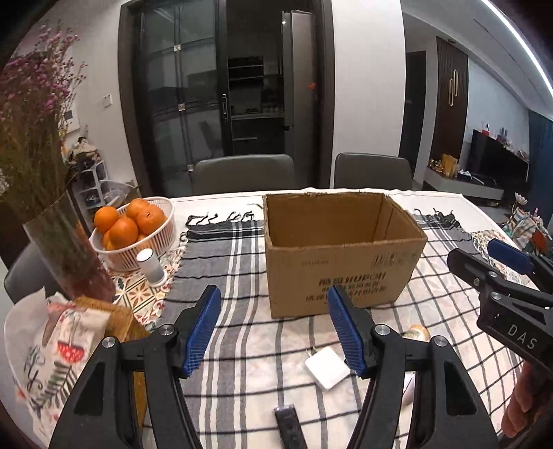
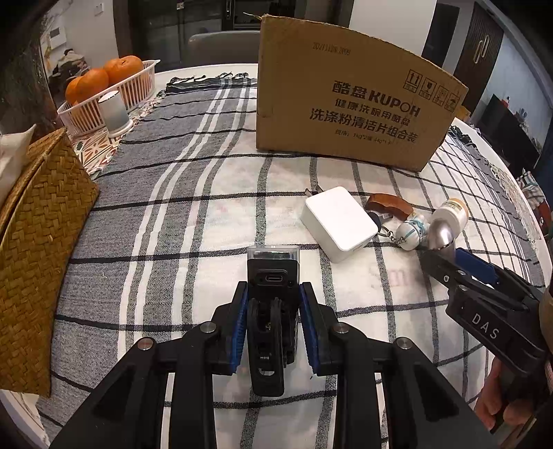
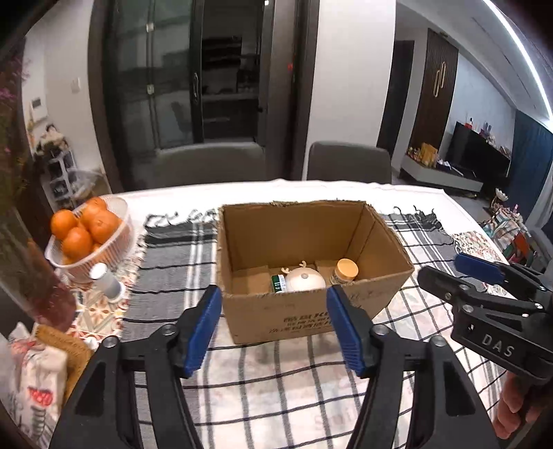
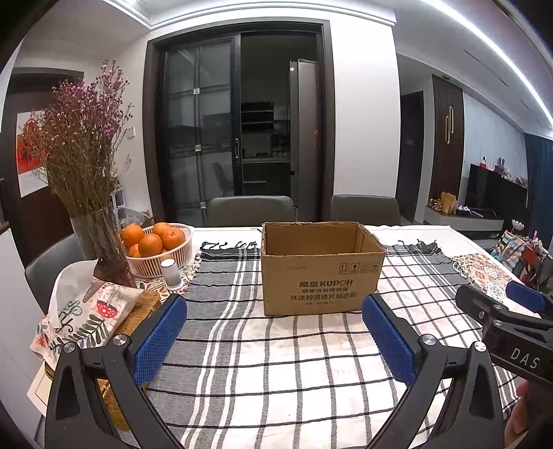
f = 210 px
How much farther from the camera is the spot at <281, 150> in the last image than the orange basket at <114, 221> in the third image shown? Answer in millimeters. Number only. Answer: 3199
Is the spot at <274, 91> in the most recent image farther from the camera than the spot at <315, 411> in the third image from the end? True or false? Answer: True.
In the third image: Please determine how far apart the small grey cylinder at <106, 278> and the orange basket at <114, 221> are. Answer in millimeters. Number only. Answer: 122
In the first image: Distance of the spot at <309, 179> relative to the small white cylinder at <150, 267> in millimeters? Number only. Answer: 1639
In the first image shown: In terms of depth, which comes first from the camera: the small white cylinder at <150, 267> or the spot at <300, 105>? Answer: small white cylinder at <150, 267>
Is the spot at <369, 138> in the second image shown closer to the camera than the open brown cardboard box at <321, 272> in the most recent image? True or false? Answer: True.
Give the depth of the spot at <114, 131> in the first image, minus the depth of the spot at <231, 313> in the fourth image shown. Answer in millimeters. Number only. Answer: 756
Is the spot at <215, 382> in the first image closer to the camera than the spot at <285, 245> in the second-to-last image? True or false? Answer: True.
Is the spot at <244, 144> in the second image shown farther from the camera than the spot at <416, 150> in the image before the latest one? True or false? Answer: False.
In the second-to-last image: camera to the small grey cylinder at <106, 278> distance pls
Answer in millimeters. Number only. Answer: 285
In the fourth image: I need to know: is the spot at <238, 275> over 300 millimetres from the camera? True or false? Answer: True.
